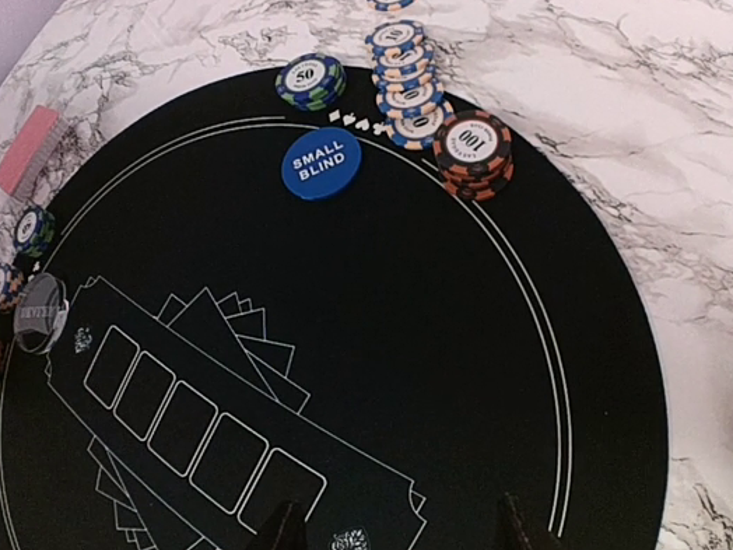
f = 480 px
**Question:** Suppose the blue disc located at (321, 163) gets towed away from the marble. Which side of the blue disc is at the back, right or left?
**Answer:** right

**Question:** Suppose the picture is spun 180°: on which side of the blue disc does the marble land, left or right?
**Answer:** left

